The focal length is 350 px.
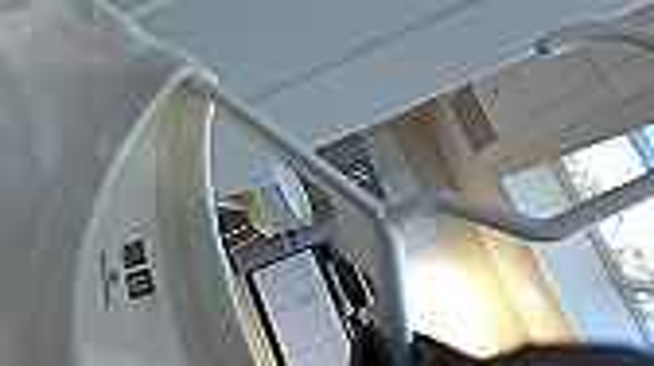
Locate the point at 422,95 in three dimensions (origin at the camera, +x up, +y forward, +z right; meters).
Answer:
(0.142, 0.508, 0.145)

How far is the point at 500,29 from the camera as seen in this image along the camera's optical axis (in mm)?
493

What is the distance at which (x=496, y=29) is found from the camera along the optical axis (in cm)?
49.3

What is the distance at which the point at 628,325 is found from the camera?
2.533m

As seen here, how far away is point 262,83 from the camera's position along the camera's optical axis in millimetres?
523

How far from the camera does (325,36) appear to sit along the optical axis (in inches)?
19.90

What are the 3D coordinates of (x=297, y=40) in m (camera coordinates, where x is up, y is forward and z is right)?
(0.222, 0.508, -0.036)

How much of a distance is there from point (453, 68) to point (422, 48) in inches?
2.09

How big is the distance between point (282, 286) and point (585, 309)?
2.459 metres

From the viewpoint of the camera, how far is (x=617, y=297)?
8.405 ft

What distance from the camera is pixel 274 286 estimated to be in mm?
3343

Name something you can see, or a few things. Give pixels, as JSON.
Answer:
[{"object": "white shirt", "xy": [87, 196]}]

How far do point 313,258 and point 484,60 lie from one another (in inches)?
119.76

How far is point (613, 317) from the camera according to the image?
2.545 metres

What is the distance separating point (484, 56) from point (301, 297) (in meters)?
3.108
